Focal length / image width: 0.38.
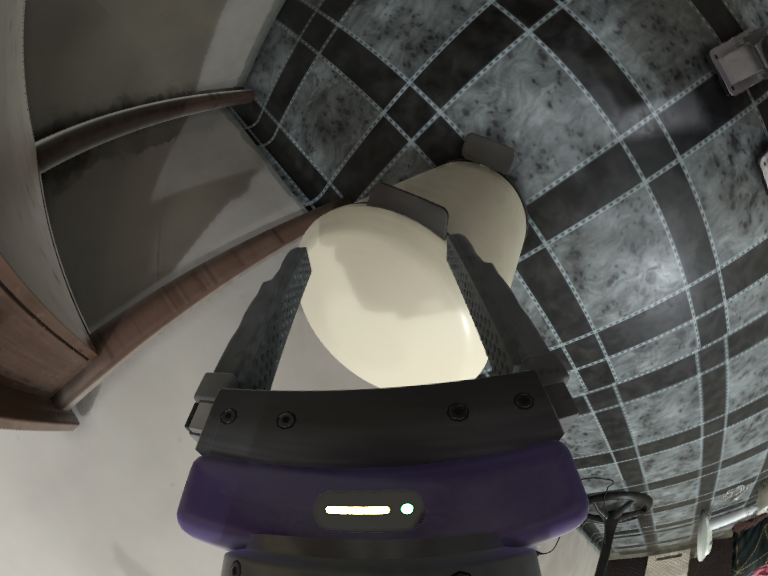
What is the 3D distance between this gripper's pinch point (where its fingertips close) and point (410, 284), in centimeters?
8.0

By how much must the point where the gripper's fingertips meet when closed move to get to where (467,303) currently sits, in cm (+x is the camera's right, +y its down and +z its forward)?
(4.1, 2.7, -4.1)

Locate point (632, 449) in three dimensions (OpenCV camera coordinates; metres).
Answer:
(0.801, 0.521, 0.582)

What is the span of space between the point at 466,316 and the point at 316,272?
157 millimetres

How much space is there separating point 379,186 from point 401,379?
20.3 cm

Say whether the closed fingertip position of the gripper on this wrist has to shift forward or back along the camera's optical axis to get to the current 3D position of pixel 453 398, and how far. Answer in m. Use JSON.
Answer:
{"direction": "back", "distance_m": 0.108}

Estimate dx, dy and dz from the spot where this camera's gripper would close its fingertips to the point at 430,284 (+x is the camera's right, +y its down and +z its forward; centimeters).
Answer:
(4.2, 1.8, 6.7)

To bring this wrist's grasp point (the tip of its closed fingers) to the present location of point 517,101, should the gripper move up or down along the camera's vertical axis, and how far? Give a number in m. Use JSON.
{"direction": "up", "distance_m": 0.307}

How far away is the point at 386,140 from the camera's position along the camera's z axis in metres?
0.569

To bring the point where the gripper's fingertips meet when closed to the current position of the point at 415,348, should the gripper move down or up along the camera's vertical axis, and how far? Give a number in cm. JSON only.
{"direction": "down", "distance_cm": 7.7}

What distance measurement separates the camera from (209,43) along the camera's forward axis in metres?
0.438

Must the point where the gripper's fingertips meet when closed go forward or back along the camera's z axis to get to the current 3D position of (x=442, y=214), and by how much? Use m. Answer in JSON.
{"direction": "forward", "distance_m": 0.051}

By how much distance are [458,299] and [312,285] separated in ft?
0.524

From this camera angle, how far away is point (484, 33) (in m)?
0.351

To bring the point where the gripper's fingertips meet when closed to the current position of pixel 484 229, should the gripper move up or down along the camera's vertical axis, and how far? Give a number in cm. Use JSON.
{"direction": "up", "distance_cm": 4.2}

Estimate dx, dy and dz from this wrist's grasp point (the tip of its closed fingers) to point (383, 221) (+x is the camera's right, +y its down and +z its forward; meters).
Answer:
(0.003, -0.036, 0.074)

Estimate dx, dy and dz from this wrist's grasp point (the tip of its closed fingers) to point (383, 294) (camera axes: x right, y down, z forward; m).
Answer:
(0.003, 0.026, 0.088)

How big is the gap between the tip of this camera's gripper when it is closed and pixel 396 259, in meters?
0.073

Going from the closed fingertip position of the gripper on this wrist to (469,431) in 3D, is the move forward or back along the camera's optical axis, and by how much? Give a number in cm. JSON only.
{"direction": "back", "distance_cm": 11.6}

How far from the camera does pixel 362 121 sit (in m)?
0.570
